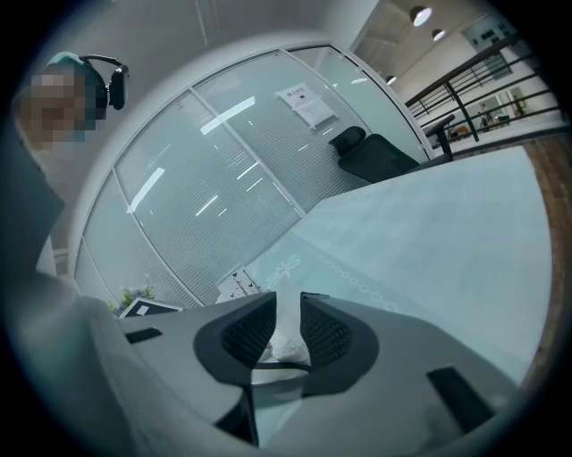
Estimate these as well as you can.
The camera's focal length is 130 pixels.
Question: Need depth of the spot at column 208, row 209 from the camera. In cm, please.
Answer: 88.0 cm

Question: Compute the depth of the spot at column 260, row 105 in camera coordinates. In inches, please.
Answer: 35.2 in

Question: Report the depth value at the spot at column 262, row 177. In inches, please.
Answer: 36.3 in

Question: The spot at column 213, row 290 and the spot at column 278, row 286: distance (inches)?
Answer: 32.9 in

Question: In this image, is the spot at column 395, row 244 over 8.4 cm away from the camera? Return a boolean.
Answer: true

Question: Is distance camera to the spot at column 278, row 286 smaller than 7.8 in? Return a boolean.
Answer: false

